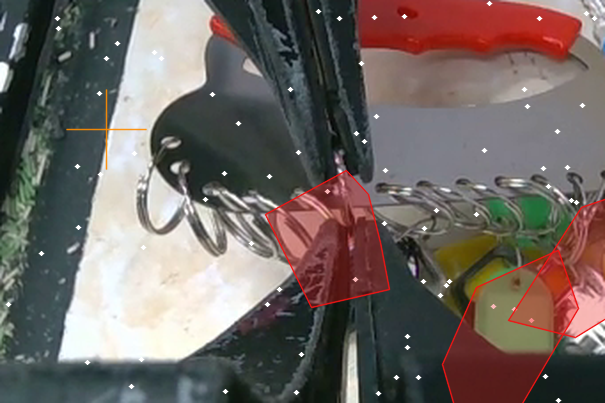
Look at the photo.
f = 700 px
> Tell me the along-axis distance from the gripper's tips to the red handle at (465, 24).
8.5 cm
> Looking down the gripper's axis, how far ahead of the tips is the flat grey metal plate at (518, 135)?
3.2 cm
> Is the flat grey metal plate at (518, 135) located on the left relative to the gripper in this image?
No
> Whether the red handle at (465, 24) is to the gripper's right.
Yes
